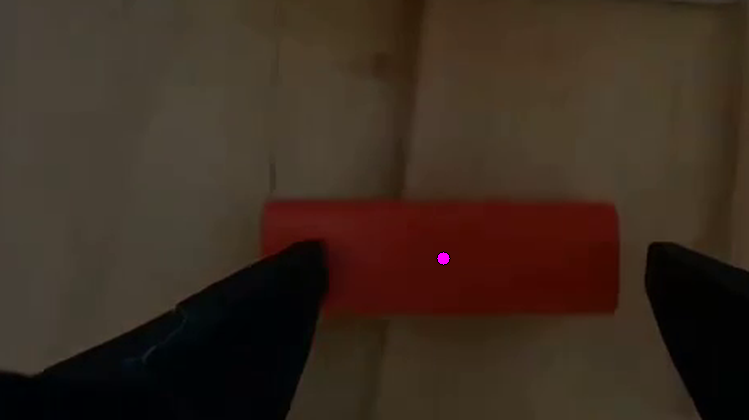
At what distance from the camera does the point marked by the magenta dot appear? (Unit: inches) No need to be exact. 4 in from the camera.
